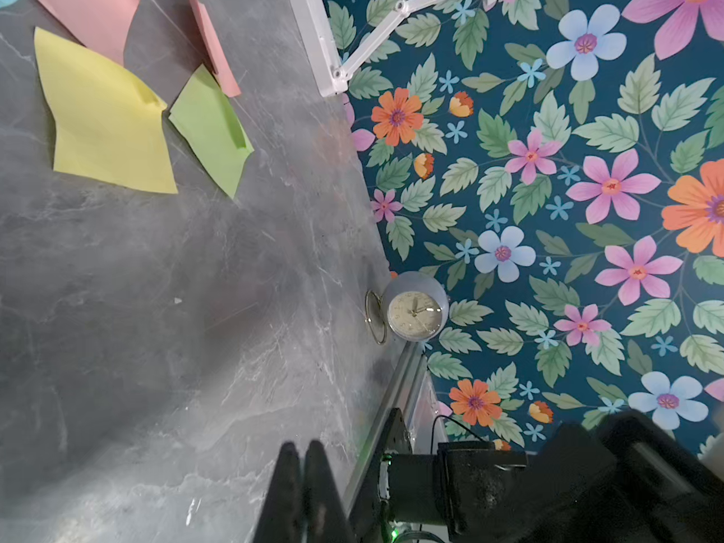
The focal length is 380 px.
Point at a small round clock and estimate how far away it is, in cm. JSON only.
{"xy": [414, 306], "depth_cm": 49.7}
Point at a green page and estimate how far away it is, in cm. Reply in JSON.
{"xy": [205, 122], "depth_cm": 29.2}
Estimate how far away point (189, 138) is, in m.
0.272
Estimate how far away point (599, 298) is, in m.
0.581
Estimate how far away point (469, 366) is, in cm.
69.4
